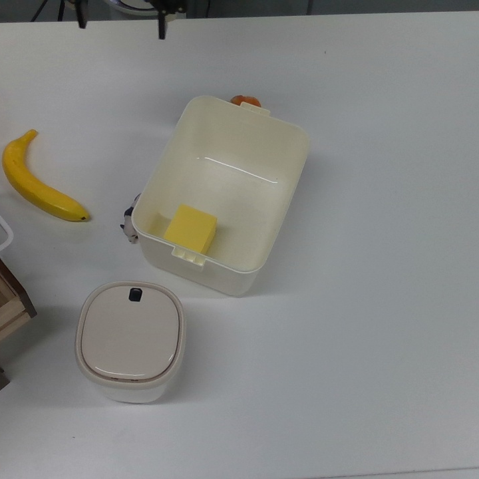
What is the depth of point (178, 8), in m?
0.630
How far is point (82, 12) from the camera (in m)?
0.661
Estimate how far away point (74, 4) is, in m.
0.655
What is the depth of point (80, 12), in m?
0.660
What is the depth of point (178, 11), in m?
0.635
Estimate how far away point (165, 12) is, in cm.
64.0
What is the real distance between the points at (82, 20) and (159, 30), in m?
0.088
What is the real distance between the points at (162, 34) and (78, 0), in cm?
9.9
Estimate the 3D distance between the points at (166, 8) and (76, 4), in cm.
10.1
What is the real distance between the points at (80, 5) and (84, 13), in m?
0.018
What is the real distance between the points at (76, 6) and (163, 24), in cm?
9.7
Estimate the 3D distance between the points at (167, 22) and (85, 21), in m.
0.097
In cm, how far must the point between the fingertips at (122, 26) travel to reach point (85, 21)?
4.3
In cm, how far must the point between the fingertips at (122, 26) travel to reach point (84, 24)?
4.3
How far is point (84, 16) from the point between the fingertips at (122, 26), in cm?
4.4
